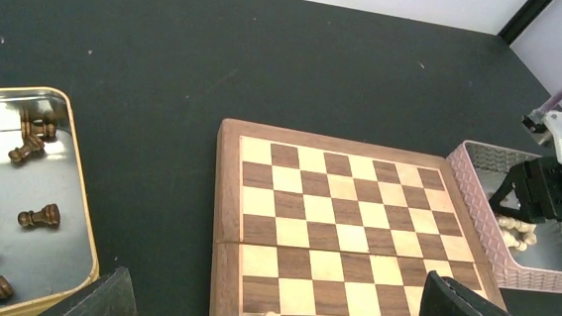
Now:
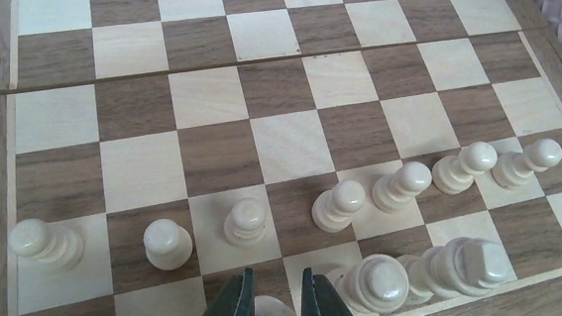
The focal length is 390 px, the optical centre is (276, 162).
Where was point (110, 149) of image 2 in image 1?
[283, 282]
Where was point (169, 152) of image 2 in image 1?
[308, 290]
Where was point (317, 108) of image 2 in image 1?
[375, 283]
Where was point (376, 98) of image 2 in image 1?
[402, 284]
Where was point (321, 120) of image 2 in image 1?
[376, 290]
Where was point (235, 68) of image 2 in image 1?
[339, 254]
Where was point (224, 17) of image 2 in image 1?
[334, 224]
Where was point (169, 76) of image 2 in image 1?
[310, 251]
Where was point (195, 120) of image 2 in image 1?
[320, 276]
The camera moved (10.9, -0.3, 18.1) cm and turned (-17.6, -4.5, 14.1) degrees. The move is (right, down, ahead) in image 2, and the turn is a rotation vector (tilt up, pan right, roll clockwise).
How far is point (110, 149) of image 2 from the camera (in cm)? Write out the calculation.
Same point in image 1: (283, 282)
Lens distortion: small
Without the rotation = (283, 282) rotated by (17.6, 4.5, -14.1) degrees = (326, 151)
Shift in x = 326 − 110 = 216 px
Pixels from centre = 326 − 276 = 50 px
Depth = (focal length × move right − pixels from centre × move ahead) / shift = (390 × 10.9 − 50 × 18.1) / 216 = (4251 − 905) / 216 = 3346 / 216 = 15.5 cm
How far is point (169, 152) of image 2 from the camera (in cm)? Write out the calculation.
Same point in image 1: (308, 290)
Lens distortion: small
Without the rotation = (308, 290) rotated by (17.6, 4.5, -14.1) degrees = (352, 153)
Shift in x = 352 − 169 = 183 px
Pixels from centre = 352 − 276 = 76 px
Depth = (focal length × move right − pixels from centre × move ahead) / shift = (390 × 10.9 − 76 × 18.1) / 183 = (4251 − 1375.6) / 183 = 2875.4 / 183 = 15.7 cm
